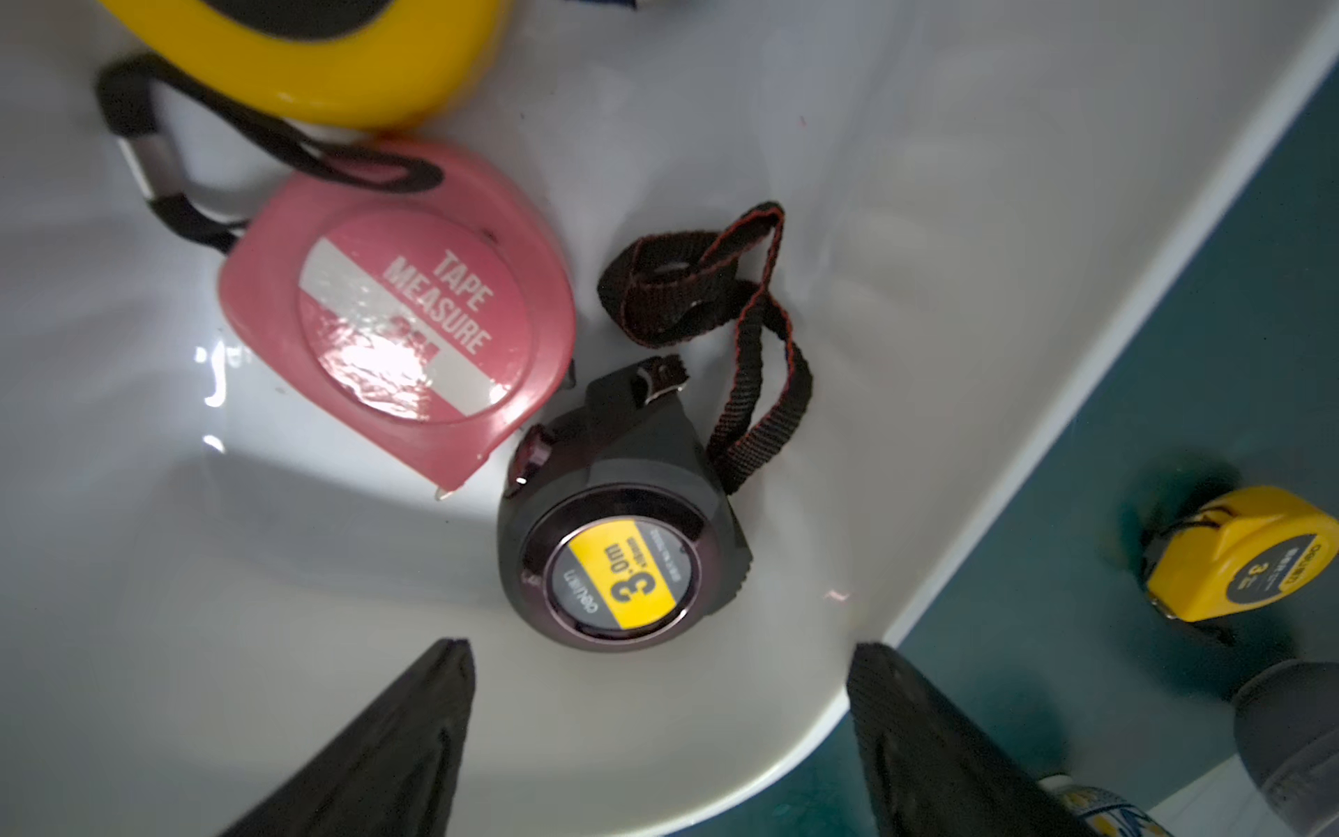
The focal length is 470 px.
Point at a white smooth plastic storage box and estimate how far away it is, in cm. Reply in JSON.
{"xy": [1006, 158], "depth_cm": 8.5}
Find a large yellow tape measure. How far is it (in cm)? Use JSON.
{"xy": [365, 65], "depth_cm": 6.7}
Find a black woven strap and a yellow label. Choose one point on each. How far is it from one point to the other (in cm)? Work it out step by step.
Black woven strap: pixel (671, 286), depth ≈ 10.7 cm
Yellow label: pixel (611, 550), depth ≈ 10.5 cm
Offset across the image ≈ 5.7 cm
Depth offset = 10.7 − 10.5 = 0.2 cm
Distance = √(offset across the image² + depth offset²) = √(5.7² + 0.2²) = 5.7 cm
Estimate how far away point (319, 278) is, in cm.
8.4
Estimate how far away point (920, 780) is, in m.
0.077
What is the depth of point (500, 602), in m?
0.144
